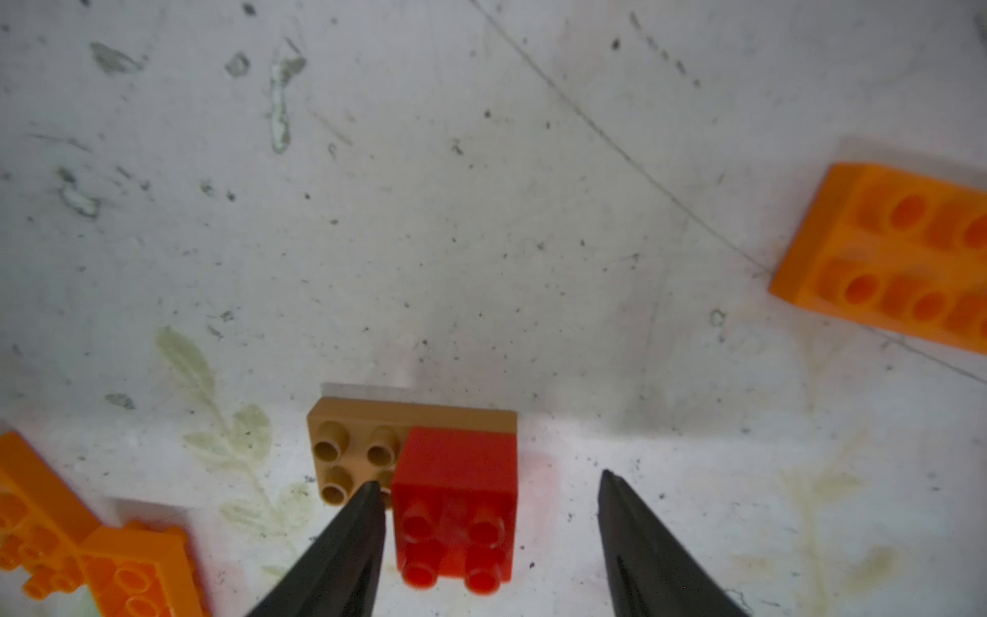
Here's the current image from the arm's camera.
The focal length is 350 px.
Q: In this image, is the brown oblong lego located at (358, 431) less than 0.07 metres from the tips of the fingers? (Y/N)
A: Y
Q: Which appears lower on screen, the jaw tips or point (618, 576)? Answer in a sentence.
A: In the picture, point (618, 576) appears lower than the jaw tips.
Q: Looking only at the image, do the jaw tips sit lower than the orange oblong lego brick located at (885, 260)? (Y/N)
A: Y.
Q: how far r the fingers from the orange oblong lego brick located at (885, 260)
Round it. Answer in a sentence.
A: From the fingertips, the distance to the orange oblong lego brick located at (885, 260) comes to 0.11 metres.
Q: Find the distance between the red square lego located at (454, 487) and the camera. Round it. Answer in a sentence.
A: The range from the camera to the red square lego located at (454, 487) is 0.08 metres.
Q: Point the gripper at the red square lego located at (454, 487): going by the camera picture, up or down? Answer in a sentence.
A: Seen from the hand camera, aiming at the red square lego located at (454, 487) calls for a shift up.
